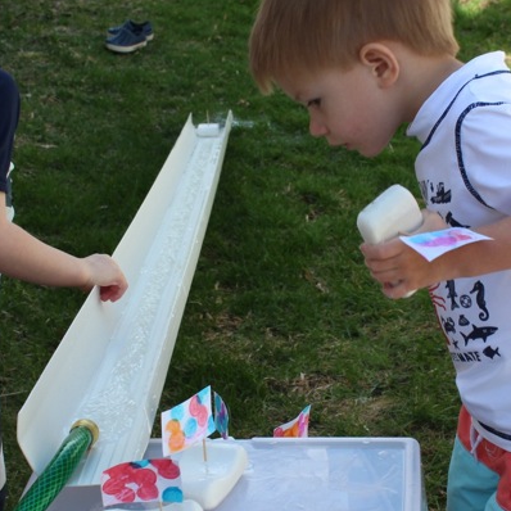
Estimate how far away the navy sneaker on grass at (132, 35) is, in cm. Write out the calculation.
Opposite edges: (105, 37), (153, 37)
Physical span ≈ 26.9 cm
Span in pixels = 153 - 105 = 48 px
Focal length ≈ 1170 px
Depth = focal length * physical span / span in pixels = 1170 * 26.9 / 48 = 655.7 cm
